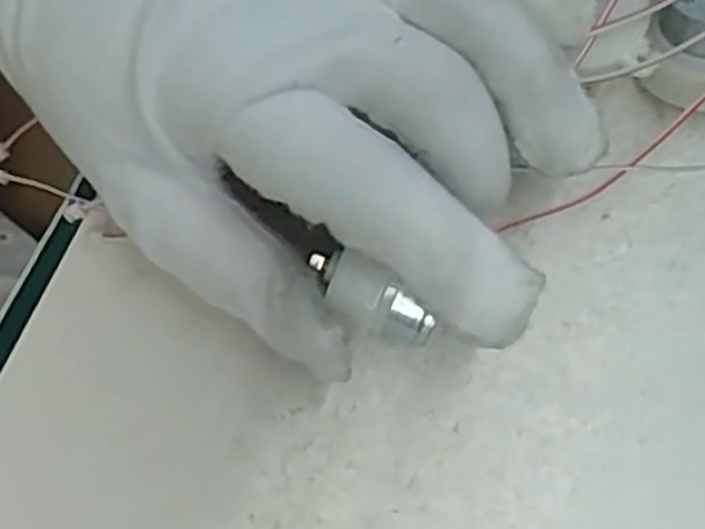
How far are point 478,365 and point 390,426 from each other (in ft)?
0.09

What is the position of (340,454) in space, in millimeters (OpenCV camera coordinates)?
(-3, 45, 205)

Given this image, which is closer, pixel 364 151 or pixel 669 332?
pixel 364 151

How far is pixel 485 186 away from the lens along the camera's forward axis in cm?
18.5

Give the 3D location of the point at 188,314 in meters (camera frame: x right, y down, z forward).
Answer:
(-0.041, 0.012, 0.212)

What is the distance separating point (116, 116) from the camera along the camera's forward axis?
18.2 centimetres

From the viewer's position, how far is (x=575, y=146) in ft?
0.63

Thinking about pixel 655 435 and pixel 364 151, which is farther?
pixel 655 435

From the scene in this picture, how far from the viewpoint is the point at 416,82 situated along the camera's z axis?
173mm

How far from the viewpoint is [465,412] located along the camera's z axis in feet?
0.68

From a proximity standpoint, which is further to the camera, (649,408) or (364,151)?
(649,408)

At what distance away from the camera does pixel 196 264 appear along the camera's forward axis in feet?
0.63

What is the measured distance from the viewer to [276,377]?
8.20 inches

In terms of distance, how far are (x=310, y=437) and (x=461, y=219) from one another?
68 mm

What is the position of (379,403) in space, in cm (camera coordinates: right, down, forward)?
(0.7, 3.3, 20.7)

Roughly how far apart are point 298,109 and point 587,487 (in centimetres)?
11.1

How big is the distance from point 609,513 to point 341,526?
0.06 m

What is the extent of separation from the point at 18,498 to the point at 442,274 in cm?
11.5

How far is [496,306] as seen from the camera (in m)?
0.17

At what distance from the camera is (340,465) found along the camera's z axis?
0.20 meters

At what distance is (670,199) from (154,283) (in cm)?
13.2
